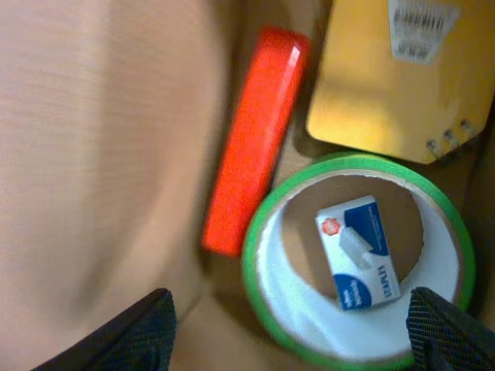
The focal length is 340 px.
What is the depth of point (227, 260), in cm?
19.0
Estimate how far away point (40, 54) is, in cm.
8.5
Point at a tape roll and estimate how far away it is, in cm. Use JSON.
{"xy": [349, 340], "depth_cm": 14.7}
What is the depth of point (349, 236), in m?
0.16
